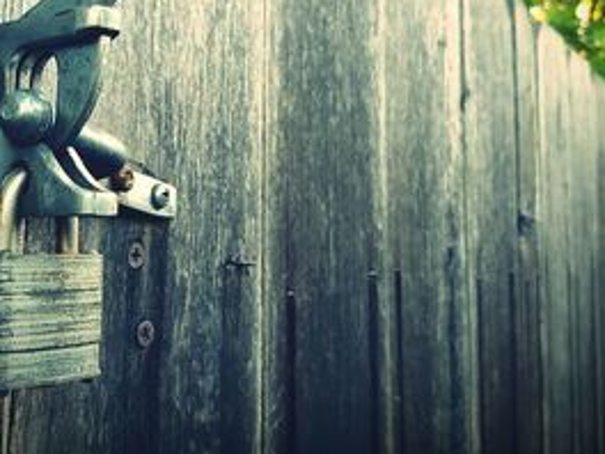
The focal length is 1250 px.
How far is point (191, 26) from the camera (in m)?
0.516
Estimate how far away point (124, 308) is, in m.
0.464
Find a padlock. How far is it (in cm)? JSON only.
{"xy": [30, 308], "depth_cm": 35.5}
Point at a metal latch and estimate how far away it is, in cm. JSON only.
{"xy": [28, 99], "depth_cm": 36.8}
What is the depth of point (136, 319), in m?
0.470
